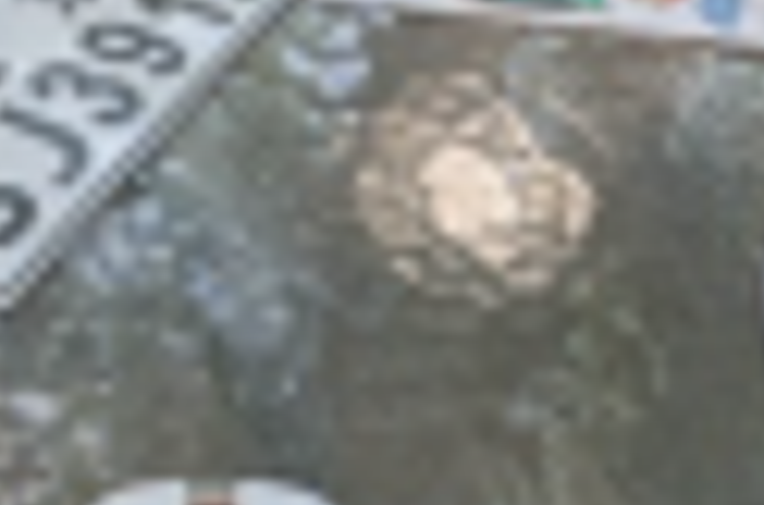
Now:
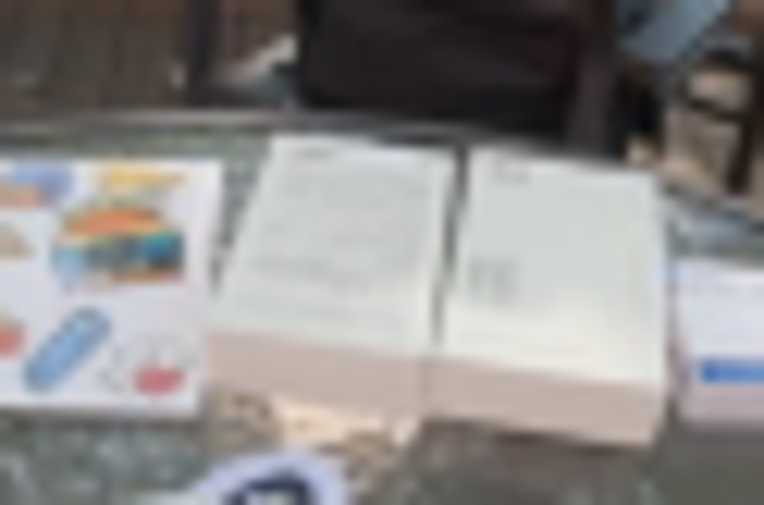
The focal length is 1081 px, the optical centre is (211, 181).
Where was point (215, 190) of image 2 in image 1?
out of view
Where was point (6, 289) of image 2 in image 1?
out of view
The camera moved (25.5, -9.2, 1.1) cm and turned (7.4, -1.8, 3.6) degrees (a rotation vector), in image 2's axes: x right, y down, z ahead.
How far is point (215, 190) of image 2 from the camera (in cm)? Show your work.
Match in image 1: out of view, so can't triangulate
Depth by eye ~ 44.7 cm
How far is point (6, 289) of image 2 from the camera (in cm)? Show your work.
Match in image 1: out of view, so can't triangulate
Depth by eye ~ 40.0 cm
